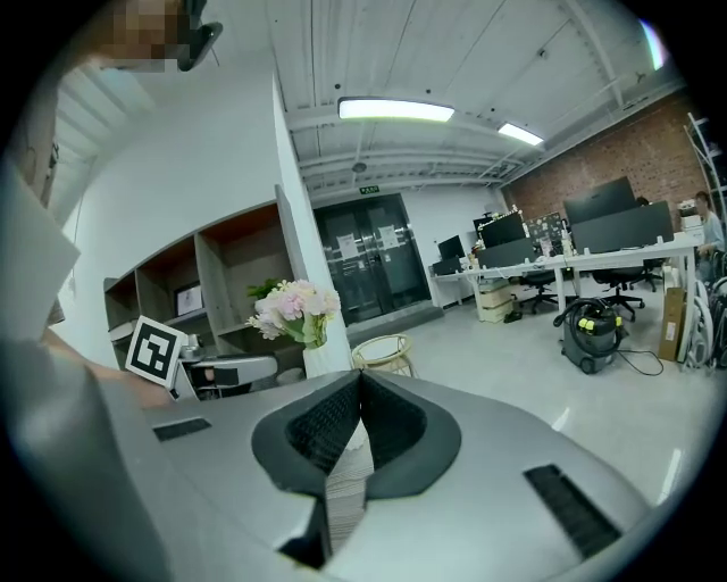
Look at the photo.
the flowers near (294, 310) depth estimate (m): 0.21
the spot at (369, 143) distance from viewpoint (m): 2.02
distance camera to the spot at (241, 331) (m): 0.47
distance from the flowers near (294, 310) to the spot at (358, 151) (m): 2.55
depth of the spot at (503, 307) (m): 2.09
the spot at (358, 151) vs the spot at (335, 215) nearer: spot at (358, 151)
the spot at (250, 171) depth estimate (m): 0.50
